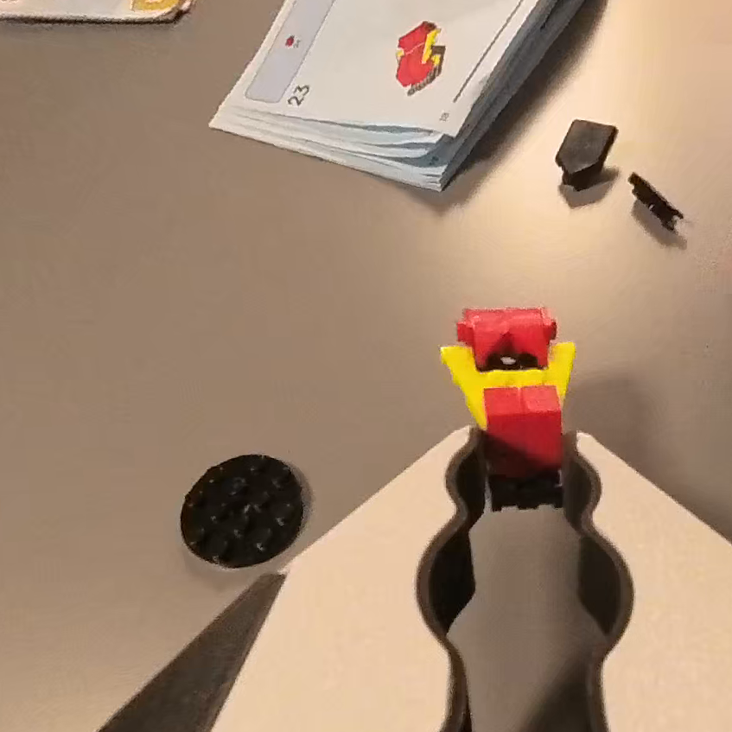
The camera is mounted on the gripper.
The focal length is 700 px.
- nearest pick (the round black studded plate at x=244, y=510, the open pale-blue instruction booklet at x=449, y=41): the round black studded plate
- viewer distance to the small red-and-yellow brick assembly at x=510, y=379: 153 millimetres
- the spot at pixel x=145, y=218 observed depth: 283 millimetres
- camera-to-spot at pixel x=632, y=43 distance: 269 millimetres
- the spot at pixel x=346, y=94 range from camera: 281 millimetres
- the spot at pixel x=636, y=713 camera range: 64 millimetres
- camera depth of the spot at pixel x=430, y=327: 214 millimetres
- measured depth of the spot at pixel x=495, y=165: 249 millimetres
